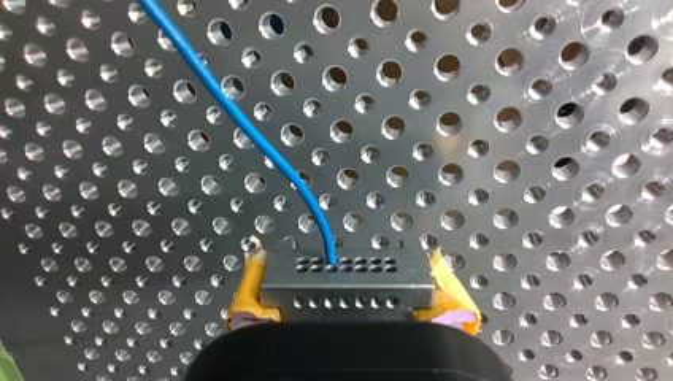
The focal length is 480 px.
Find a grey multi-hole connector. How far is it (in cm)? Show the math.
Position in the image: (372, 288)
Edges: (260, 287), (432, 284)
Size in pixels = √((432 - 260)² + (287 - 284)²) = 172 px
Physical size ≈ 4.0 cm
Distance from the camera = focal length × physical size / size in pixels = 480 × 4.0 / 172 = 11.2 cm
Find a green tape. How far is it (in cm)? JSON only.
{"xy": [8, 362], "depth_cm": 28.8}
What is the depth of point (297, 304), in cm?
11.5
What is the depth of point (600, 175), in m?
0.174
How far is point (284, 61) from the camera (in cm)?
17.5
